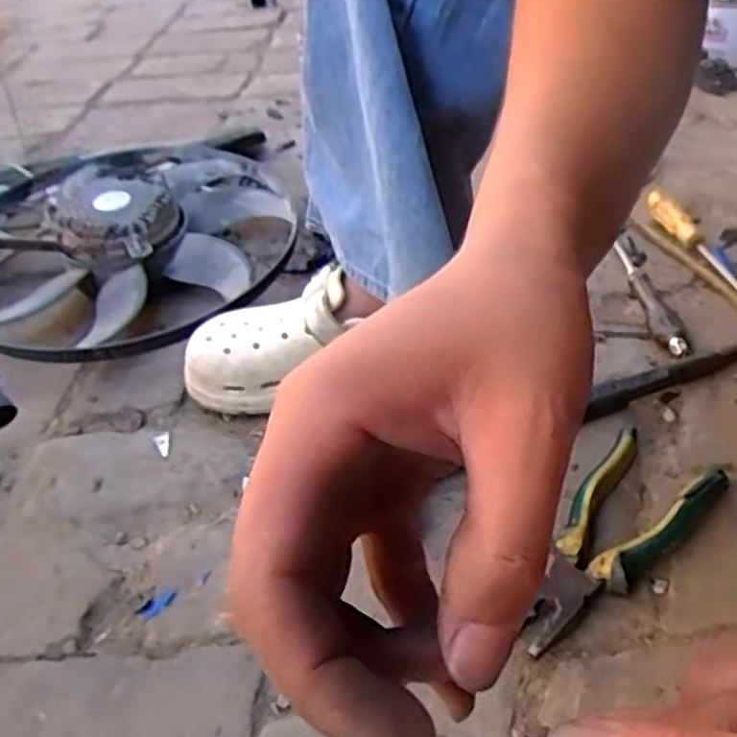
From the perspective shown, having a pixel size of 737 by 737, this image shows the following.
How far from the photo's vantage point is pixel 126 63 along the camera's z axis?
1.402 m

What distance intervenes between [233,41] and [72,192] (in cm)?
71.8

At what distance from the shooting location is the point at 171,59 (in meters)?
1.412

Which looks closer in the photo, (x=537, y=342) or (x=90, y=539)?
(x=537, y=342)

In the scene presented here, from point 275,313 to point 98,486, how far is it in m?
0.191

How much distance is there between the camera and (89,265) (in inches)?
29.96

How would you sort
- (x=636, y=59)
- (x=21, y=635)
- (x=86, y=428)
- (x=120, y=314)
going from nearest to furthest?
(x=636, y=59) → (x=21, y=635) → (x=86, y=428) → (x=120, y=314)

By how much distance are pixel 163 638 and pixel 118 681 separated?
0.113 ft

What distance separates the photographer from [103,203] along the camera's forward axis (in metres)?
0.776

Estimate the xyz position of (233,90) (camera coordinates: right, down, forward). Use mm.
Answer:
(-222, -465, 1246)

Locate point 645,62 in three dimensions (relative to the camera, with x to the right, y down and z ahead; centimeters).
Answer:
(10.9, -12.0, 27.7)

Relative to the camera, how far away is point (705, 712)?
0.156 m

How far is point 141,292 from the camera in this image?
73.0cm

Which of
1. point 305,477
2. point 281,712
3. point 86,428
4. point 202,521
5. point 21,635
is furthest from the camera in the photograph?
point 86,428

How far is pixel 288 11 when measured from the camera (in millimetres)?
1523

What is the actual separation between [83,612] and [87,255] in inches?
14.59

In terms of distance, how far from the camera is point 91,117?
1.213 m

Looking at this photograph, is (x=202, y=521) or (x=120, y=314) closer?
(x=202, y=521)

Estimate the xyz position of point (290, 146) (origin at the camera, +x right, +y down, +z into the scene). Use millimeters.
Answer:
(-106, -309, 1030)

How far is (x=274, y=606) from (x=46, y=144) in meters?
1.156

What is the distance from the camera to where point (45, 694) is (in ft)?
1.547

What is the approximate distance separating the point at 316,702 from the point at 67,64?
5.093 feet
